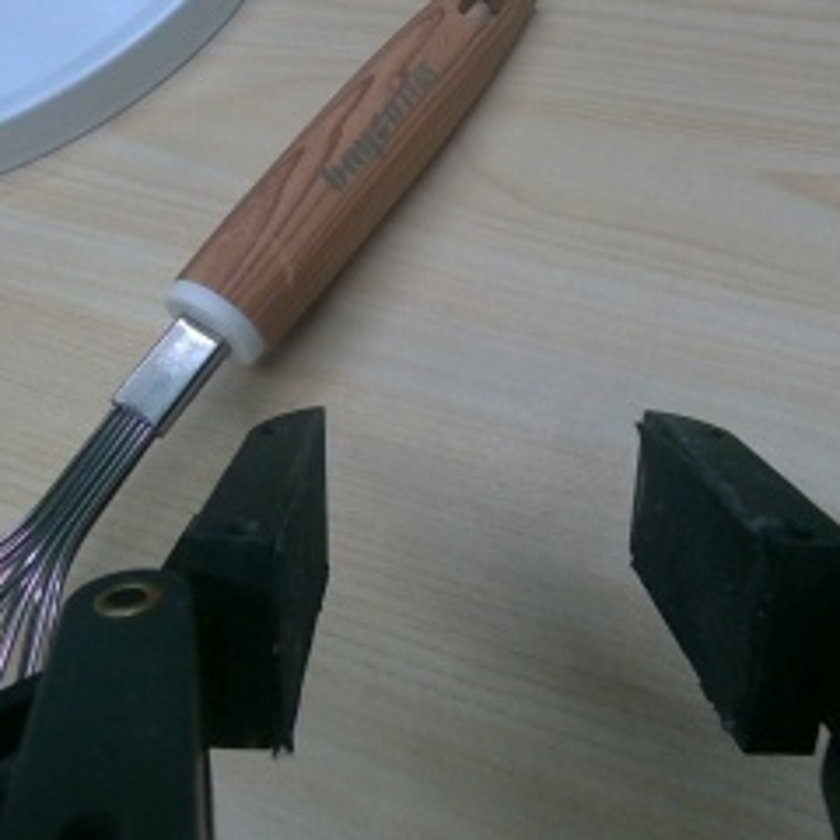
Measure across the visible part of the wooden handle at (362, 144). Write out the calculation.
Actual size ~ 2.2 cm
Edge pixels: (322, 110), (407, 183)
Size in pixels = sqrt((407 - 322)**2 + (183 - 110)**2) = 112 px
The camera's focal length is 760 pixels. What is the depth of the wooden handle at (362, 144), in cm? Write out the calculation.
Distance = focal length * actual size / size in pixels = 760 * 2.2 / 112 = 14.9 cm
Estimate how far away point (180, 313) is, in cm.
13.6
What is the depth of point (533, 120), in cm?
17.3
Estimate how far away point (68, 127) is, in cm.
18.7
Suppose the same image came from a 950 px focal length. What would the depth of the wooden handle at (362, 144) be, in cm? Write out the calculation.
Distance = focal length * actual size / size in pixels = 950 * 2.2 / 112 = 18.7 cm
